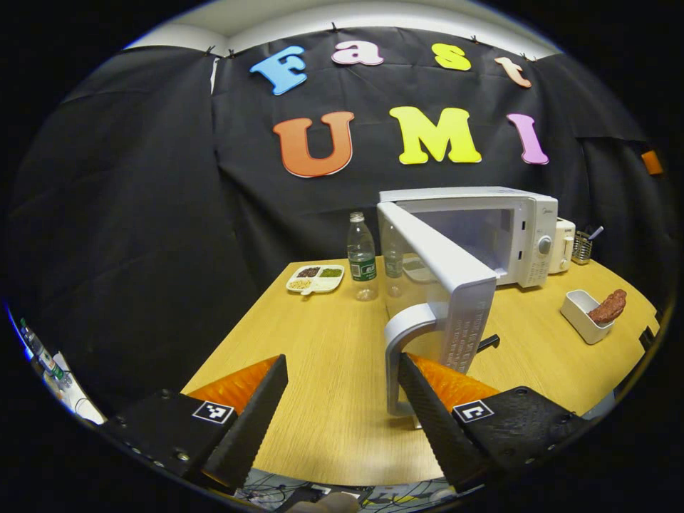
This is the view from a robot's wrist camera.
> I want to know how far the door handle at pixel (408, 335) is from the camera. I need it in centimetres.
~12.8 centimetres
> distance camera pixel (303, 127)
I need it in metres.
~0.708 metres
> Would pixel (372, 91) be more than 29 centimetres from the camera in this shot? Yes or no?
yes
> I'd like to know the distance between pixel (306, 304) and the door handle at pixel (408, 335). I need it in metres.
~0.412 metres
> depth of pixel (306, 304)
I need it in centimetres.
~51.4 centimetres
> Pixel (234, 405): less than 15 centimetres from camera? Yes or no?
yes
